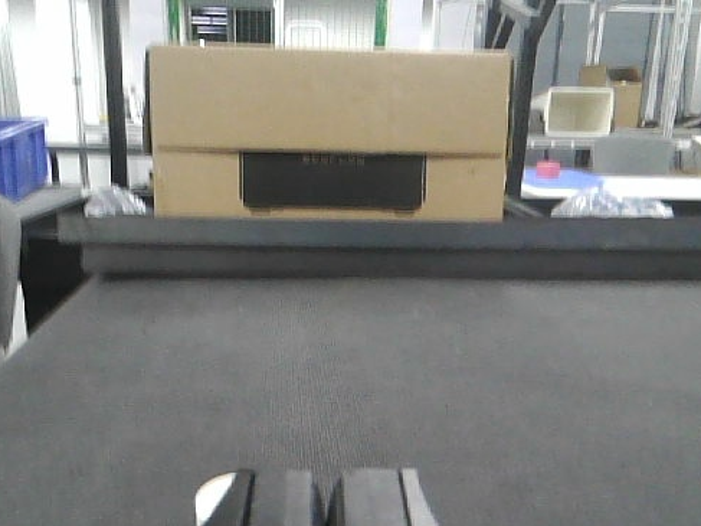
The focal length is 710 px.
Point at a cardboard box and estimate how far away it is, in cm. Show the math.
Position in the image: (264, 130)
Edges: (153, 130), (506, 135)
Size in the image = sqrt((506 - 153)^2 + (135 - 130)^2) = 353 px
Physical size ≈ 44.7 cm
Depth = focal length * physical size / size in the image = 710 * 44.7 / 353 = 89.9 cm
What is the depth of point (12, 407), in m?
0.549
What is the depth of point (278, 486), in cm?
10.2
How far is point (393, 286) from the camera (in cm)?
89.2
